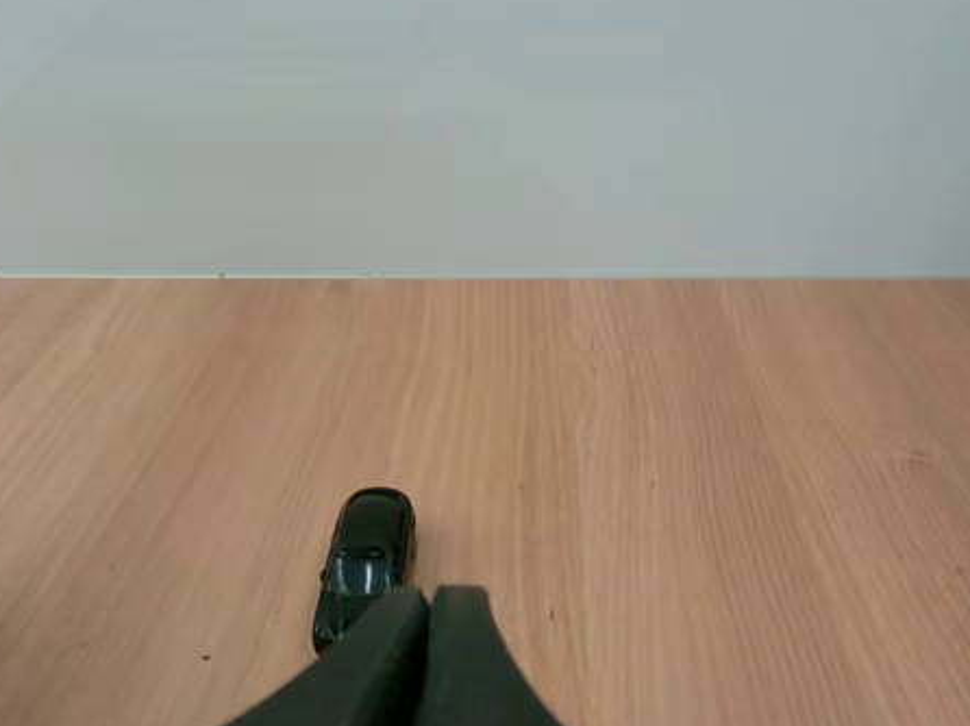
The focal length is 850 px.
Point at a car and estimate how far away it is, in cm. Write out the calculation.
Location: (366, 564)
Opposite edges: (325, 564), (408, 580)
Size in pixels = √((408 − 325)² + (580 − 564)²) = 85 px
Real size ≈ 2.8 cm
Depth = focal length × real size ÷ size in pixels = 850 × 2.8 ÷ 85 = 28.0 cm
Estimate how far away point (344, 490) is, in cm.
33.7
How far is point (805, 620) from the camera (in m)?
0.282
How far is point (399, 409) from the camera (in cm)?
38.2
